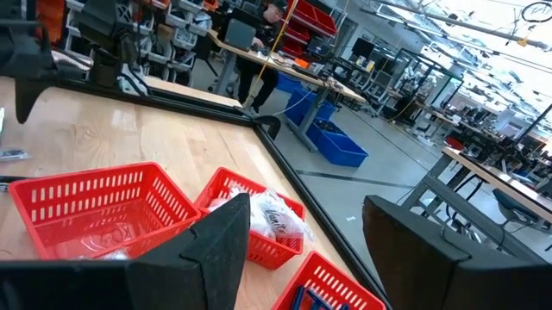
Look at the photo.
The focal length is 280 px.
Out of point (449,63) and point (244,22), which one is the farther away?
Point (449,63), I'd say.
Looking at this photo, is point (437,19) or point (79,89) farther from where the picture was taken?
Looks like point (437,19).
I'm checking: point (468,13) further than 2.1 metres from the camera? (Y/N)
Y
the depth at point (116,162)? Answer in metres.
It's roughly 0.42 metres from the lens.
